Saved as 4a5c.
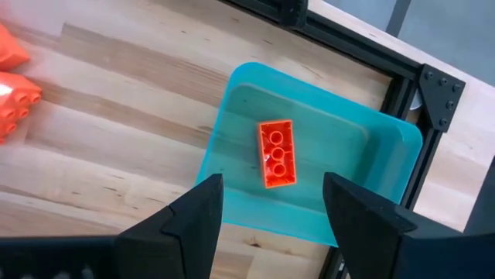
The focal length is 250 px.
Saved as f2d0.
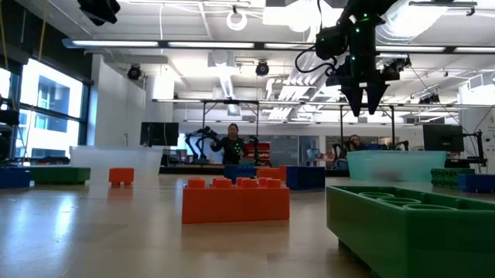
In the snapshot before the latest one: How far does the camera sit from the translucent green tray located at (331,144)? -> 28.4cm.
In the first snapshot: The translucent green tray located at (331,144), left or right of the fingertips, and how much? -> Right 7.9cm.
